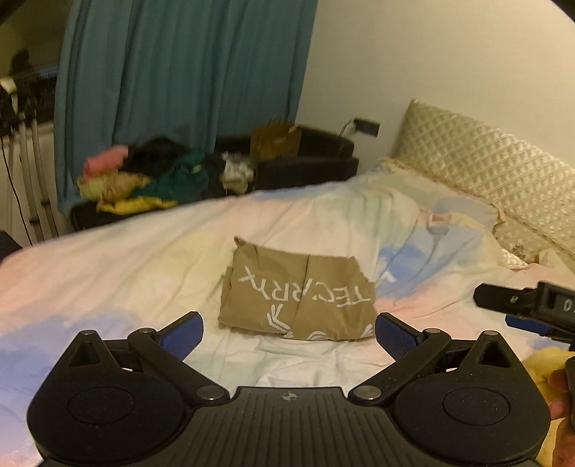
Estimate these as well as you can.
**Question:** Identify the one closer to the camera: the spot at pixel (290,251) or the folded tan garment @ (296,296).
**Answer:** the folded tan garment @ (296,296)

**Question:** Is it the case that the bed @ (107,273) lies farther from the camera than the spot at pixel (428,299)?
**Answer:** no

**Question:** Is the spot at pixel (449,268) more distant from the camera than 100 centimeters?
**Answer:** no

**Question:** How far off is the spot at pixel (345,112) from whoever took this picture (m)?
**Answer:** approximately 1.508 meters

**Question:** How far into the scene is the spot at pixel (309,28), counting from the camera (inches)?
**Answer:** approximately 56.5 inches

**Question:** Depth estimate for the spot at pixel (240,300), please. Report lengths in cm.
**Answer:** approximately 43.9 centimeters

